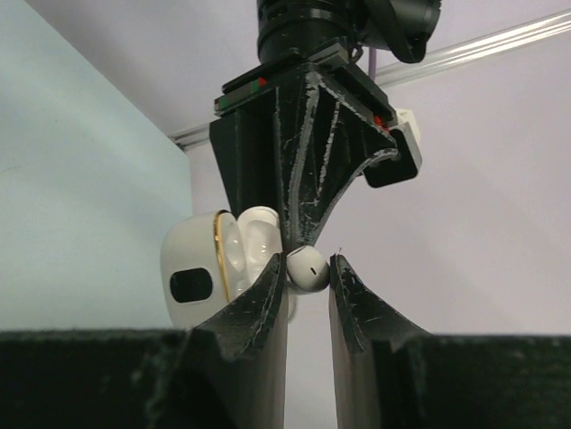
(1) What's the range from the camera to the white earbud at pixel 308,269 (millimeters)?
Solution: 139 mm
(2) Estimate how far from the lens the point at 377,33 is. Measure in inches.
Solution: 10.1 in
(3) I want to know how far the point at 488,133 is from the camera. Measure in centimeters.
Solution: 67.4 cm
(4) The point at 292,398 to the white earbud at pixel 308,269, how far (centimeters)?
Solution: 54.7 cm
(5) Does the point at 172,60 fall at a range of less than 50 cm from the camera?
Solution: no
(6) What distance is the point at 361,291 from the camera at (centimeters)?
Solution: 10.2 cm
